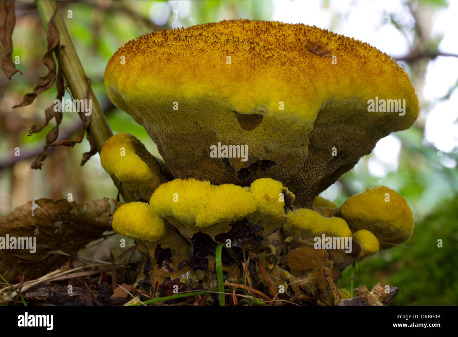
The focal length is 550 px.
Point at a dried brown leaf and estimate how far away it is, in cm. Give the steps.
Location: (47, 119)
Opposite edges: (38, 169), (61, 57)
Size in pixels = sqrt((61 - 38)**2 + (169 - 57)**2) = 114 px
Actual size ~ 6.8 cm
Distance = focal length * actual size / size in pixels = 550 * 6.8 / 114 = 32.8 cm
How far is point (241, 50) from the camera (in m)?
0.239
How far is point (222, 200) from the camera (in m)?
0.241
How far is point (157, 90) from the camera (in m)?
0.232
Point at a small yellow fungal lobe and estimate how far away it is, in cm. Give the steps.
Location: (202, 202)
Opposite edges: (150, 199), (255, 205)
Size in pixels = sqrt((255 - 150)**2 + (205 - 199)**2) = 105 px
Actual size ~ 4.7 cm
Distance = focal length * actual size / size in pixels = 550 * 4.7 / 105 = 24.6 cm
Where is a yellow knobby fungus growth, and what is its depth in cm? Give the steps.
Location: (222, 206)
Opposite edges: (149, 204), (292, 207)
Size in pixels = sqrt((292 - 149)**2 + (207 - 204)**2) = 143 px
Actual size ~ 6.4 cm
Distance = focal length * actual size / size in pixels = 550 * 6.4 / 143 = 24.6 cm
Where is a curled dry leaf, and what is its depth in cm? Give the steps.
Location: (47, 62)
Opposite edges: (30, 103), (56, 7)
Size in pixels = sqrt((56 - 30)**2 + (103 - 7)**2) = 99 px
Actual size ~ 6.0 cm
Distance = focal length * actual size / size in pixels = 550 * 6.0 / 99 = 33.3 cm
